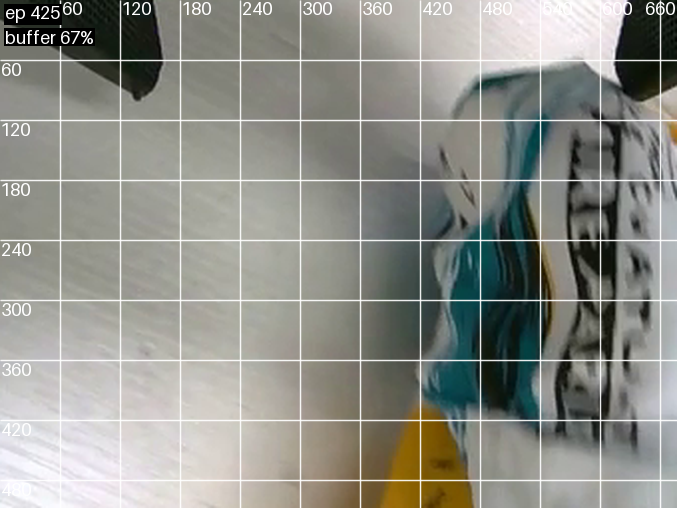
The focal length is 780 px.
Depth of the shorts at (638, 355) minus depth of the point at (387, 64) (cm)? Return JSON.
{"result_cm": -9.9}
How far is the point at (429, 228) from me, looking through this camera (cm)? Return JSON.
{"result_cm": 20.1}
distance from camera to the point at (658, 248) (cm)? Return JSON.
{"result_cm": 11.1}
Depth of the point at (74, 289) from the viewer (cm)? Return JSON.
{"result_cm": 15.5}
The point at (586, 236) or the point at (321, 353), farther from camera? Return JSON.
{"result": "point at (321, 353)"}
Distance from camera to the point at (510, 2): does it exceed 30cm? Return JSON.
{"result": false}
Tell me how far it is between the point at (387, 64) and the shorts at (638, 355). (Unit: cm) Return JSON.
{"result_cm": 12.1}
